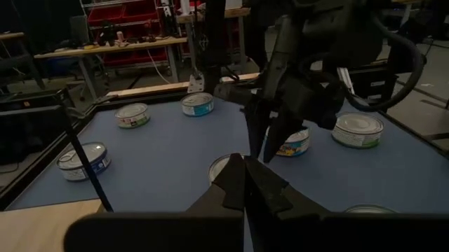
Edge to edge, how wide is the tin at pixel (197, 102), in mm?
78 millimetres
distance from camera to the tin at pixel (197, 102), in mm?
592 millimetres
